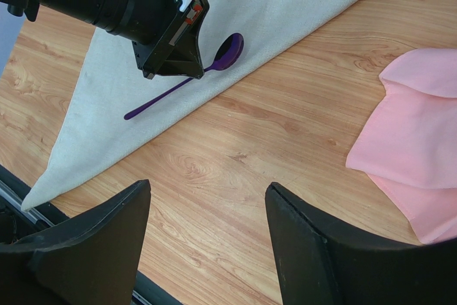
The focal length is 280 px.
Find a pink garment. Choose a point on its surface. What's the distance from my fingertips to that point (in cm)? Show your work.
Where the fingertips would meet: at (206, 187), depth: about 14.9 cm
Pink garment: at (435, 130), depth: about 27.6 cm
Ahead = object depth - fingertip depth = 27.6 - 14.9 = 12.7 cm
Right of the fingertips: about 22.8 cm
Down from the fingertips: about -4.2 cm
Total distance = sqrt(ahead^2 + right^2 + down^2) = sqrt(12.7^2 + 22.8^2 + (-4.2)^2) = 26.4 cm
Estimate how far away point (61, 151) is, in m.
0.49
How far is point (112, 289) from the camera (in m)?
0.09
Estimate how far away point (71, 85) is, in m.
0.52
